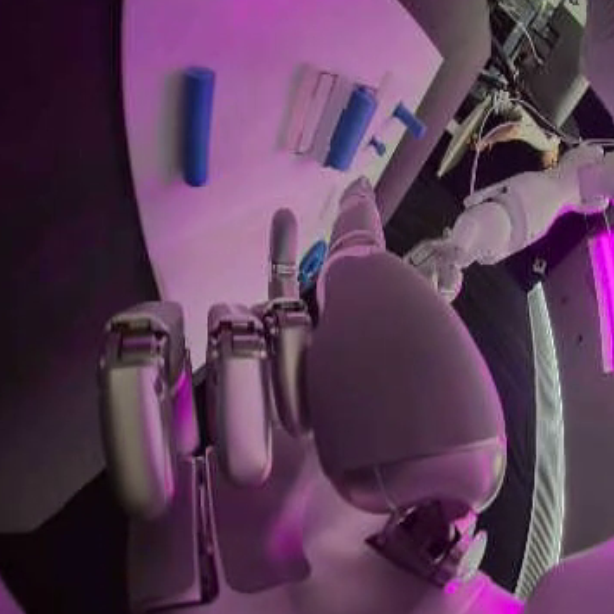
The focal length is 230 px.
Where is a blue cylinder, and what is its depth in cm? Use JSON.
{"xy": [199, 83], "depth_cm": 7.8}
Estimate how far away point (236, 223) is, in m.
0.187
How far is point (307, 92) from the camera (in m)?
0.140
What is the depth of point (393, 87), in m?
0.226
